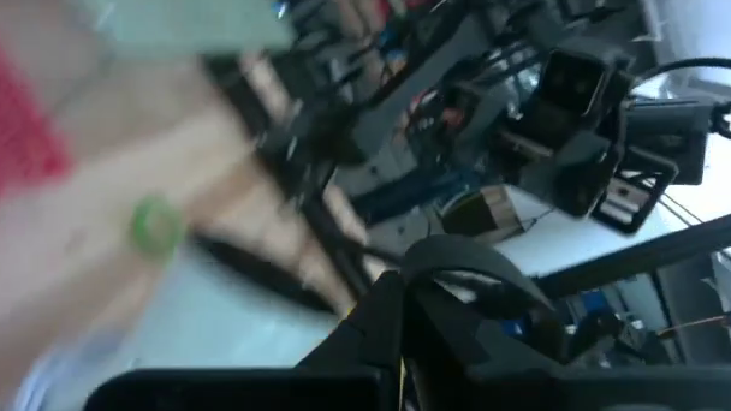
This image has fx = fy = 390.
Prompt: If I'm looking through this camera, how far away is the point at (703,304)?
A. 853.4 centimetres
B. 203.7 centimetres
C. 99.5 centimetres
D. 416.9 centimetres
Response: D.

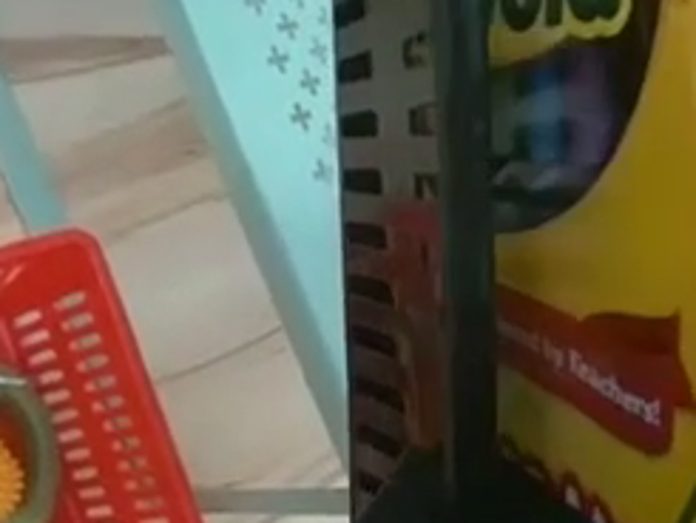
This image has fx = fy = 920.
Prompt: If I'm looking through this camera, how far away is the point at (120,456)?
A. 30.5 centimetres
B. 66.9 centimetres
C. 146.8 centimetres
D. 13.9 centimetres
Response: A.

